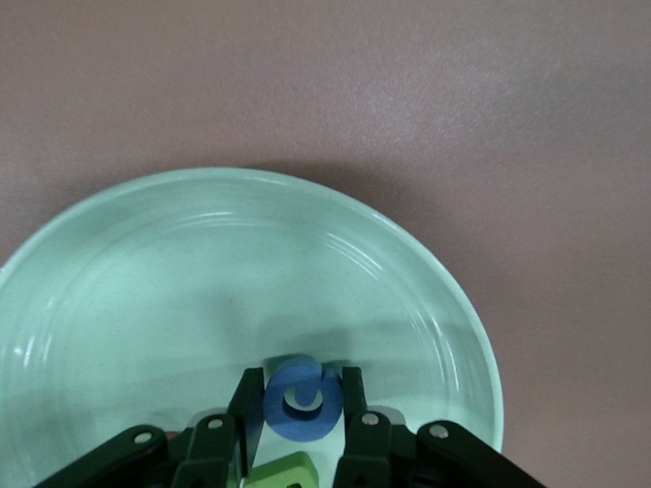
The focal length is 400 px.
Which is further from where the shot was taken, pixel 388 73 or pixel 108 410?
pixel 108 410

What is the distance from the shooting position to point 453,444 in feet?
0.335

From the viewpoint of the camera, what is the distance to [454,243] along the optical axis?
154 mm

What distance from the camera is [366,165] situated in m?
0.148

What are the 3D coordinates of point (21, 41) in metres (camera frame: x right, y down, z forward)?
(-0.108, -0.073, 0.139)

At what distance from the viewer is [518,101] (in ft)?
0.467

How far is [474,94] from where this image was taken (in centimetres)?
14.2

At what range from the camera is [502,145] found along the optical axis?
14.6 centimetres

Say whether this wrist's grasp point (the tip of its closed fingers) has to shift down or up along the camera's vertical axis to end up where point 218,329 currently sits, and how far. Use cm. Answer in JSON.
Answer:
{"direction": "up", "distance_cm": 2.6}

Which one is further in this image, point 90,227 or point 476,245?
point 476,245

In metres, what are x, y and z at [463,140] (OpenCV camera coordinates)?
(0.050, -0.039, 0.146)

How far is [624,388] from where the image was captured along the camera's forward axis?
0.167 meters

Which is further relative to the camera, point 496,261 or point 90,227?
point 496,261

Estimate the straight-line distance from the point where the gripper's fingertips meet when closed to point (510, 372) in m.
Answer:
0.088

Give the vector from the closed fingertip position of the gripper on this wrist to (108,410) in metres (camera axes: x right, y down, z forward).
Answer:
(-0.082, 0.010, 0.001)

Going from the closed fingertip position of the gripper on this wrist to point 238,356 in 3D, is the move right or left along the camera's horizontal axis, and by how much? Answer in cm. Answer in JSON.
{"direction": "left", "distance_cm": 2.6}

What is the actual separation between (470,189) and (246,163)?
8.5 centimetres

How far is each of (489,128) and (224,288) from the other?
4.63 inches

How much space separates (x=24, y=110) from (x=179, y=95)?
2.28 inches

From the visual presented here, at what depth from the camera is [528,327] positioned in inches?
6.34

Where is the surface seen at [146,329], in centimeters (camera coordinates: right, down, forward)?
(-7.3, 3.4, 15.8)

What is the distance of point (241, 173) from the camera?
0.125m

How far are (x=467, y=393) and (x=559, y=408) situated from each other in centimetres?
5.4

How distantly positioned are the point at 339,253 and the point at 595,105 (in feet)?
0.356

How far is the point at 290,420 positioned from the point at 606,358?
13.4 cm
